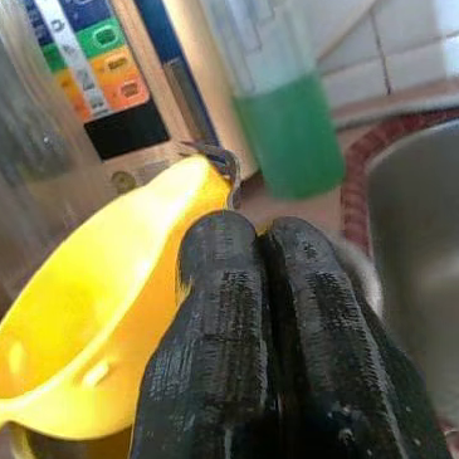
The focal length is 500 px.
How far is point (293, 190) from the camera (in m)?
0.351
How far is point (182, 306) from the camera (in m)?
0.070
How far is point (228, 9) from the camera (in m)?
0.303
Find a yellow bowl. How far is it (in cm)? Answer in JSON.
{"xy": [94, 342], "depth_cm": 15.6}
